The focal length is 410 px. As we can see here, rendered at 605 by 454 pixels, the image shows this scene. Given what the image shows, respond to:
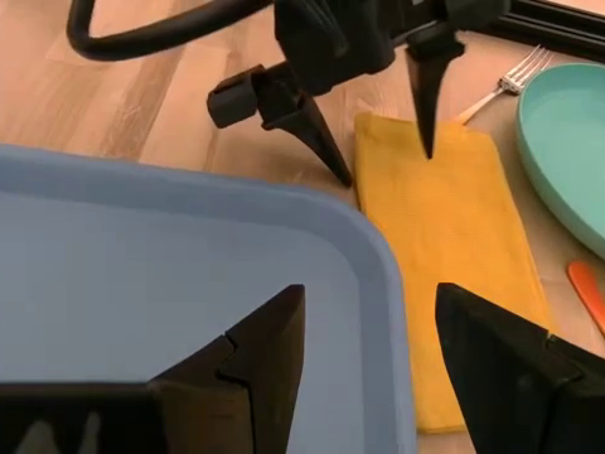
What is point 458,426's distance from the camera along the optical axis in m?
0.206

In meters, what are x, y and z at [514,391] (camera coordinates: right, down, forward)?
(0.036, 0.028, 0.066)

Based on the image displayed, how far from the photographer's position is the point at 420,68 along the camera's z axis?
0.246 metres

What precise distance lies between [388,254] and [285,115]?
0.360 ft

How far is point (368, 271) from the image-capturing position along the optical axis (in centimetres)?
24.5

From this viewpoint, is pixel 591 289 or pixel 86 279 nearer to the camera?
pixel 86 279

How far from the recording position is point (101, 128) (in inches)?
11.43

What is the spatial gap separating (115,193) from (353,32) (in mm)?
166

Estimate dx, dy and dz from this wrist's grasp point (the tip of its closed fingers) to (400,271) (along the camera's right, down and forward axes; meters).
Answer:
(0.039, 0.007, 0.127)

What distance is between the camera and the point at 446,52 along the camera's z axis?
237 millimetres

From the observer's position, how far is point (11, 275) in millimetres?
227

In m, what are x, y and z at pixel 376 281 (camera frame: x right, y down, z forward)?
(0.044, 0.032, 0.239)

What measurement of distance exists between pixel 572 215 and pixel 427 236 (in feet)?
0.354

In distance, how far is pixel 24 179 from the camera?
0.247 m

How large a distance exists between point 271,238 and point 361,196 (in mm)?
71

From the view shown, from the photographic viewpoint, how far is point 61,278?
0.755 feet

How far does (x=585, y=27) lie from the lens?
1.515 feet

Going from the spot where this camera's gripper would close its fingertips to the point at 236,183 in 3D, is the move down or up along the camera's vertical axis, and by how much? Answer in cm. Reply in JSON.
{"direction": "up", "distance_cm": 4.5}

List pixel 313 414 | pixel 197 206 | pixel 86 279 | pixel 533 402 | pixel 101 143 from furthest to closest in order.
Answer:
pixel 101 143 → pixel 197 206 → pixel 86 279 → pixel 313 414 → pixel 533 402

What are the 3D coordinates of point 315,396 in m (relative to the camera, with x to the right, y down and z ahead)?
(0.007, 0.089, 0.215)

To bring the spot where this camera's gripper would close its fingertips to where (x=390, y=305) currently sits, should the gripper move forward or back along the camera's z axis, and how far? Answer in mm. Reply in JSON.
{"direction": "forward", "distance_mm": 116}

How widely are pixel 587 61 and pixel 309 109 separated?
15.19 inches

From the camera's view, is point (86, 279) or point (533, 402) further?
point (86, 279)

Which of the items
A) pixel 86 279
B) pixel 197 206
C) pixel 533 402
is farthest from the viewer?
pixel 197 206

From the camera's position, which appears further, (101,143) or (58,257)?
(101,143)

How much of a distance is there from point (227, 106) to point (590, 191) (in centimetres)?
30.1

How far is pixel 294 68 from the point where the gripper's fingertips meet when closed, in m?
0.138
